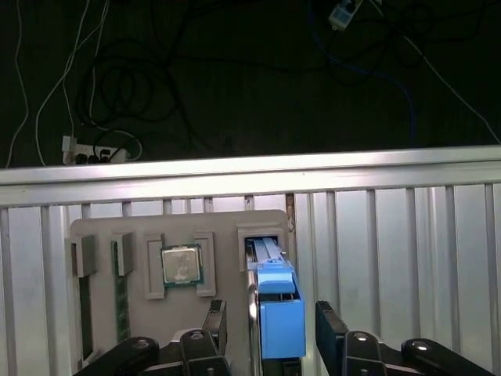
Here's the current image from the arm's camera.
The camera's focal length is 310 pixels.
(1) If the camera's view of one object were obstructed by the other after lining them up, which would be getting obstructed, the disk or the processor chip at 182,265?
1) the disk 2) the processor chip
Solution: 2) the processor chip
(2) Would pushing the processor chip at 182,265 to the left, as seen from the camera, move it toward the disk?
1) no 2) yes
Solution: 1) no
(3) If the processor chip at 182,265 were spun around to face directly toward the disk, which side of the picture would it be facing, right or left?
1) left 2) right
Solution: 2) right
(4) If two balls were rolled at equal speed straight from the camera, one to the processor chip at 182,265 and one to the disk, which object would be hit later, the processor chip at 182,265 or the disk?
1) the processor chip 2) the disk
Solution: 1) the processor chip
